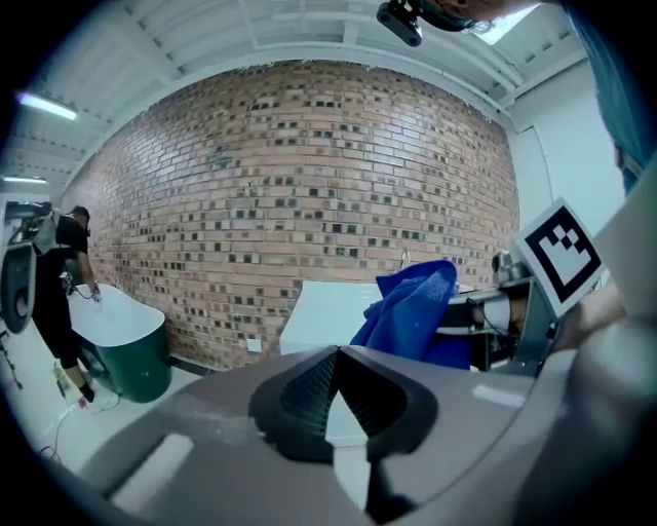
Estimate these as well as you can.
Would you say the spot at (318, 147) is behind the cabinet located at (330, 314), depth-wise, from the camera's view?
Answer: yes
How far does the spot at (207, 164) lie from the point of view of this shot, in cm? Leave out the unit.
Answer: 69.2
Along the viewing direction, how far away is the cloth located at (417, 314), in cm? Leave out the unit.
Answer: 12.4
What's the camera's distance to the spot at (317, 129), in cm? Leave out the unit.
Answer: 71.0
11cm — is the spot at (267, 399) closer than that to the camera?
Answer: yes
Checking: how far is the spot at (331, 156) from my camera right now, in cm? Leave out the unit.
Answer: 73.9
